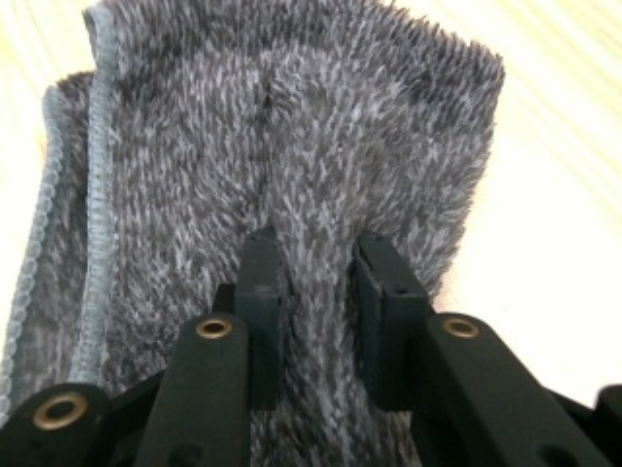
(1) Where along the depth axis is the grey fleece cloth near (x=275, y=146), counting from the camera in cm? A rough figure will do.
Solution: 12
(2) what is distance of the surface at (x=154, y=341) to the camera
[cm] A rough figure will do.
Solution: 9
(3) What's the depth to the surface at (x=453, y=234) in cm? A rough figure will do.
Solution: 11
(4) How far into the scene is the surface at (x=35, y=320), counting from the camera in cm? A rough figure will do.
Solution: 9
